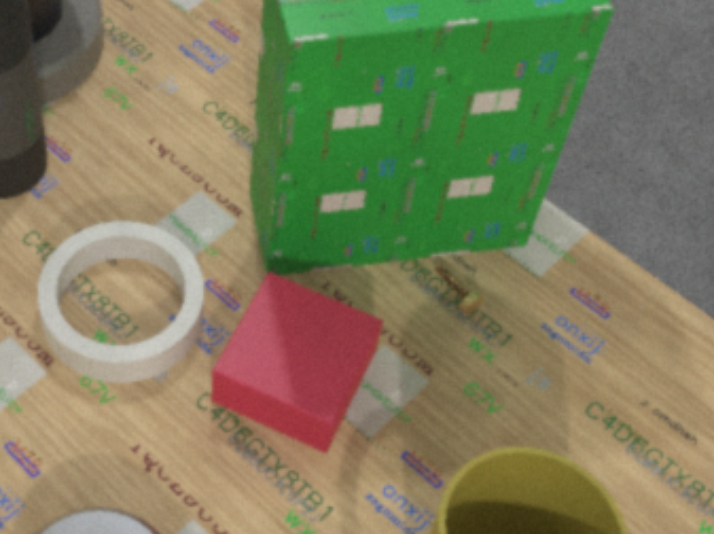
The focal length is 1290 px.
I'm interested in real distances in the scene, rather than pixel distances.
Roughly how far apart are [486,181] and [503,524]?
190 mm

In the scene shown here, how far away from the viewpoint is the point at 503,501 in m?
0.679

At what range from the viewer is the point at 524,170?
0.756 m

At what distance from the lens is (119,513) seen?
2.167ft

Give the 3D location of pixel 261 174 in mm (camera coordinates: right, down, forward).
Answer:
(-56, -54, 760)

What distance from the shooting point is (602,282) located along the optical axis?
2.681 ft

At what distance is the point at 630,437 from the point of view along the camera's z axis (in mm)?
760

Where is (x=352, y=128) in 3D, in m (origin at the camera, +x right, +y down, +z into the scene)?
(-0.002, -0.073, 0.687)

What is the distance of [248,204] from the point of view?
0.821 metres

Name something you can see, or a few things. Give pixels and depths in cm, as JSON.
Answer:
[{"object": "box", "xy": [418, 94], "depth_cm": 67.6}]

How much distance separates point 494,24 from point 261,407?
0.796 ft

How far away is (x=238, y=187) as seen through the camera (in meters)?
0.827

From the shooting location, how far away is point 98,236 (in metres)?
0.765
